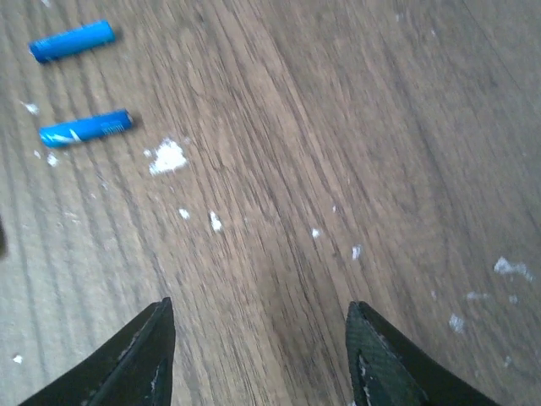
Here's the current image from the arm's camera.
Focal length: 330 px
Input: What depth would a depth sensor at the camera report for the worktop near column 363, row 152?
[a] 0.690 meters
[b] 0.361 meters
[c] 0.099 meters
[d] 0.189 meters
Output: d
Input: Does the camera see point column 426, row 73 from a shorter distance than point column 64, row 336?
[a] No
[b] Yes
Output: a
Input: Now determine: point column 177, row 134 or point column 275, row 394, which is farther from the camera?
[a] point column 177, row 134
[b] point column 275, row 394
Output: a
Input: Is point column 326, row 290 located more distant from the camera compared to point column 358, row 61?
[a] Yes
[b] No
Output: b
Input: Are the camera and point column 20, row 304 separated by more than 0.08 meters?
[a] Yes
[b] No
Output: a
